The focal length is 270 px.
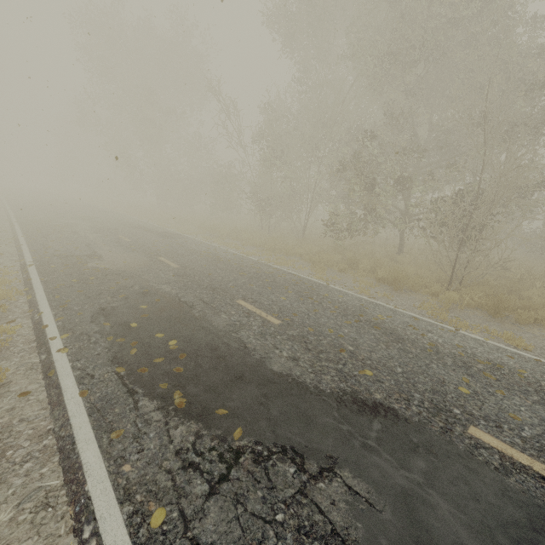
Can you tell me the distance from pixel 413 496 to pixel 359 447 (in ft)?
2.03

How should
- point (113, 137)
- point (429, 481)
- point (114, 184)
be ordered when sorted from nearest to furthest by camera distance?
point (429, 481)
point (113, 137)
point (114, 184)

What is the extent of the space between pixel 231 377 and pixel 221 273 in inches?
207

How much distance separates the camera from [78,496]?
8.34 ft

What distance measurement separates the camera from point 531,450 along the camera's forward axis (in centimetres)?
323

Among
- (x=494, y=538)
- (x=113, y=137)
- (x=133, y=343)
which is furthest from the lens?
(x=113, y=137)

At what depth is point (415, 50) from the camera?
35.7 ft

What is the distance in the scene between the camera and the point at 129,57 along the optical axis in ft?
82.4

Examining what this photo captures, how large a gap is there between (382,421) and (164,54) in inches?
1308

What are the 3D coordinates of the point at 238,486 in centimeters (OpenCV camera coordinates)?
(-32, 207, 263)

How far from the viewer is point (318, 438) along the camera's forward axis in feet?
10.5

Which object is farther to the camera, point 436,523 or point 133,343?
point 133,343

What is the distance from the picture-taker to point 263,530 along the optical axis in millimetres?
2307

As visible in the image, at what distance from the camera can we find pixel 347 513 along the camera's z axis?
2467 millimetres

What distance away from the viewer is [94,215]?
20234mm

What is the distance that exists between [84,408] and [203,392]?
4.80 ft

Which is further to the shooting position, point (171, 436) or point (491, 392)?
point (491, 392)

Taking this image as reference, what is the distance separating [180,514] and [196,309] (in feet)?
13.6

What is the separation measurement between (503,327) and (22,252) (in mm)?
15787

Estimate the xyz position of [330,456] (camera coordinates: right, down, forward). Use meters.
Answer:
(0.64, 2.01, 2.97)

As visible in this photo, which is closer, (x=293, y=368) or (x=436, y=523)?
(x=436, y=523)

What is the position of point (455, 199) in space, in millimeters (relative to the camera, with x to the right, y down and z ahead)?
(7489, -2985, 11172)

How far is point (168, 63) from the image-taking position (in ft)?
87.4
